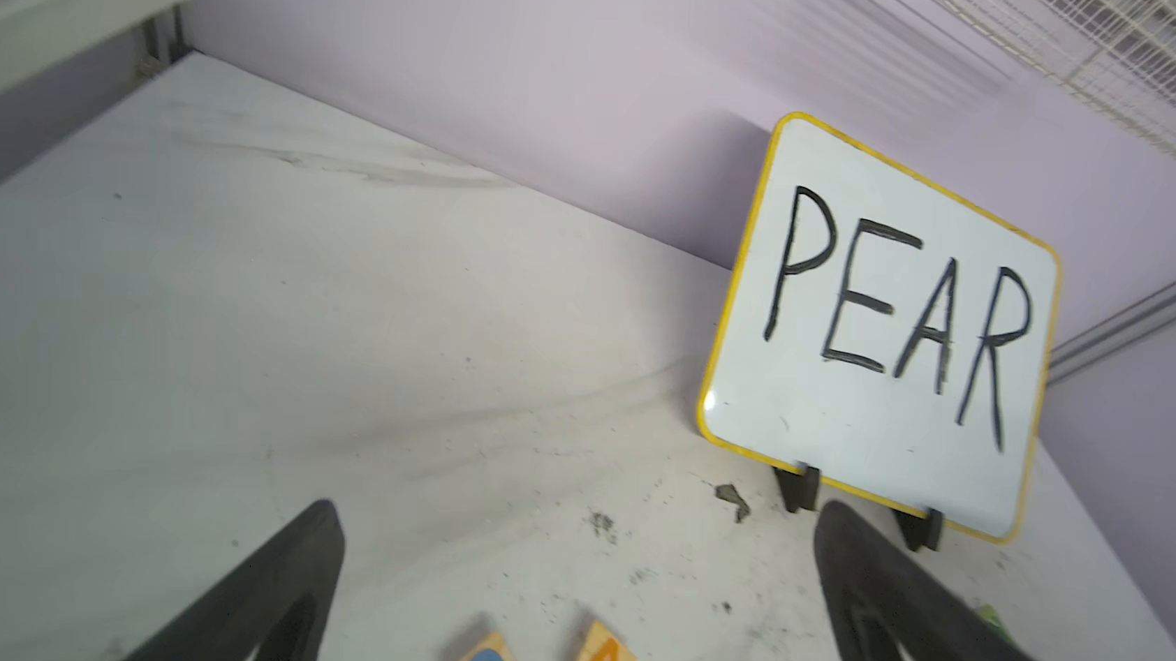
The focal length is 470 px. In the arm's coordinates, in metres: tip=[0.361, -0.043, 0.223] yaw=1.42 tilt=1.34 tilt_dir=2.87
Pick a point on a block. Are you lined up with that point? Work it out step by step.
Block: at (486, 655)
Spot straight below the gripper: below the image
Gap right in the image ≈ 0.044 m
Gap up in the image ≈ 0.016 m
Image right, in the arm's axes = (cos(yaw), sin(yaw)) = (cos(1.42), sin(1.42)) = (0.150, 0.989)
Image up, in the arm's axes = (-sin(yaw), cos(yaw)) = (-0.989, 0.150)
Move = gap right * image right + gap up * image up = 0.044 * (0.150, 0.989) + 0.016 * (-0.989, 0.150) = (-0.009, 0.046) m
New position = tip + move = (0.361, -0.043) + (-0.009, 0.046) = (0.352, 0.003) m
Length of the move = sqrt((-0.009)^2 + 0.046^2) = 0.047 m
Lined up (within 0.02 m)? 0.047 >= 0.02, so no
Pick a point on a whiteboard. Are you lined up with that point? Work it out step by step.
Whiteboard: at (877, 367)
Spot straight below the gripper: below the image
Gap right in the image ≈ 0.343 m
Gap up in the image ≈ 0.217 m
Image right, in the arm's axes = (cos(yaw), sin(yaw)) = (cos(1.42), sin(1.42)) = (0.150, 0.989)
Image up, in the arm's axes = (-sin(yaw), cos(yaw)) = (-0.989, 0.150)
Move = gap right * image right + gap up * image up = 0.343 * (0.150, 0.989) + 0.217 * (-0.989, 0.150) = (-0.163, 0.372) m
New position = tip + move = (0.361, -0.043) + (-0.163, 0.372) = (0.198, 0.329) m
Length of the move = sqrt((-0.163)^2 + 0.372^2) = 0.406 m
Lined up (within 0.02 m)? 0.406 >= 0.02, so no
